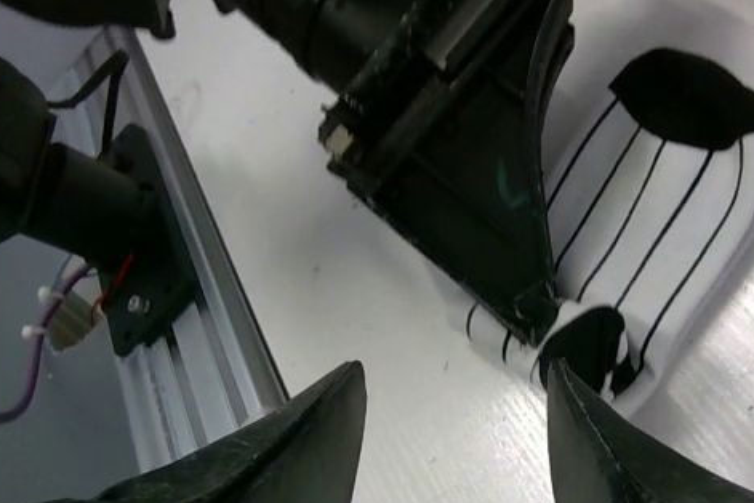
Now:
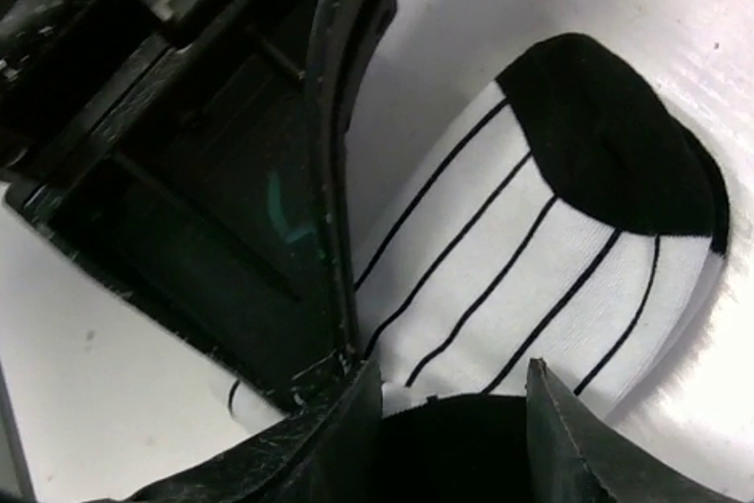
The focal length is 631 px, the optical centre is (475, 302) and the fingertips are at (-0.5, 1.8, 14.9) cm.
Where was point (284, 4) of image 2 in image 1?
[509, 51]
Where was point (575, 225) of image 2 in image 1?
[681, 153]
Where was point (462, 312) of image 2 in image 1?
[615, 232]
